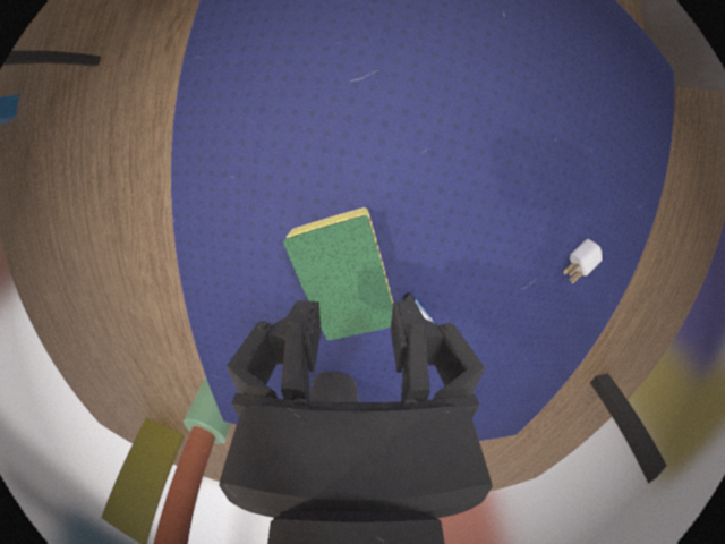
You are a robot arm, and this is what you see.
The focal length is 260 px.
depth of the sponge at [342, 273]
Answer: 19.6 cm.
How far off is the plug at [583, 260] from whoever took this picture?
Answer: 19.9 cm.
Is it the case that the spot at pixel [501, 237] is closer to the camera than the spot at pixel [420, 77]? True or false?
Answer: False.
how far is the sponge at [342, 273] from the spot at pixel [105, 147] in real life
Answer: 145.2 cm.
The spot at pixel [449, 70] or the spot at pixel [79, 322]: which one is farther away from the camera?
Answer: The spot at pixel [79, 322].
